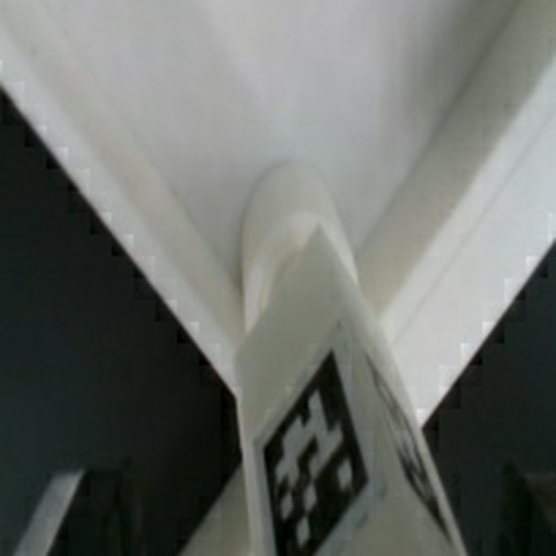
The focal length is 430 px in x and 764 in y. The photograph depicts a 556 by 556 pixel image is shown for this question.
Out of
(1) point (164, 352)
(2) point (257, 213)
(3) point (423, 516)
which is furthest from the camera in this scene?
(1) point (164, 352)

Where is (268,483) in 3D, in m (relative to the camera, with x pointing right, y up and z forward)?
(-0.002, -0.023, 0.085)

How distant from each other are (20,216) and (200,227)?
55mm

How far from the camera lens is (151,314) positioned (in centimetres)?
15.1

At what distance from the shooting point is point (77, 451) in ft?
0.532

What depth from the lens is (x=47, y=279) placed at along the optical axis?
14.4 centimetres

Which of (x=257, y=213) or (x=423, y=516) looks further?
(x=257, y=213)

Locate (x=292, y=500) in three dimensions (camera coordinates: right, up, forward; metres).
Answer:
(0.003, -0.023, 0.080)

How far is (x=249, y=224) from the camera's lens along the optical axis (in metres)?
0.133

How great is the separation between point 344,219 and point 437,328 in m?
0.036

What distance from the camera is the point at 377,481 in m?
0.070

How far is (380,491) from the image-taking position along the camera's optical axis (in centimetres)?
6.9

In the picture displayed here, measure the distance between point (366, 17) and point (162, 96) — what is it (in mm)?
63

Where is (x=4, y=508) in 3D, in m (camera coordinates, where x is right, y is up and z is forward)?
(-0.103, -0.049, 0.166)

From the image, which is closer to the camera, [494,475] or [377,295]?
[377,295]

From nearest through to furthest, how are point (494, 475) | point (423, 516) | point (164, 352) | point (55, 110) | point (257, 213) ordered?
point (423, 516) → point (55, 110) → point (257, 213) → point (164, 352) → point (494, 475)

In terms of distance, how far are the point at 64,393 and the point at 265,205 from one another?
8.5 cm

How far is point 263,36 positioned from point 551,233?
0.091 metres

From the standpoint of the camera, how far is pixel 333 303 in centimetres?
9.1

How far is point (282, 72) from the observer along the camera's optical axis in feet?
0.429

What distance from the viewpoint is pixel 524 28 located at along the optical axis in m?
0.126

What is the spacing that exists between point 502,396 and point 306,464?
127 millimetres

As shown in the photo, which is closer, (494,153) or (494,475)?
(494,153)
